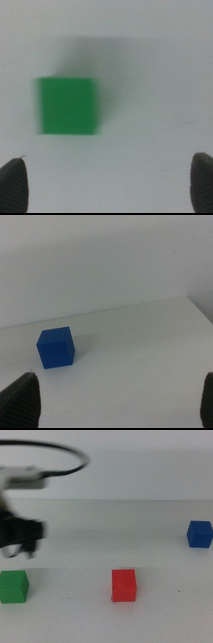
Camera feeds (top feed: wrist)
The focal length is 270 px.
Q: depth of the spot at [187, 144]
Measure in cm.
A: 28.0 centimetres.
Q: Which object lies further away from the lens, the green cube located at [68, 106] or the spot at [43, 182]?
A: The spot at [43, 182].
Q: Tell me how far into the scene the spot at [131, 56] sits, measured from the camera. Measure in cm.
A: 27.6 centimetres.
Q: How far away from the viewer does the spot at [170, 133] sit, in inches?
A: 11.0 inches.
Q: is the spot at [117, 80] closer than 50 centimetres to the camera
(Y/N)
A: Y.
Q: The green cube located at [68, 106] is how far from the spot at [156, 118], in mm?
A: 100 millimetres.
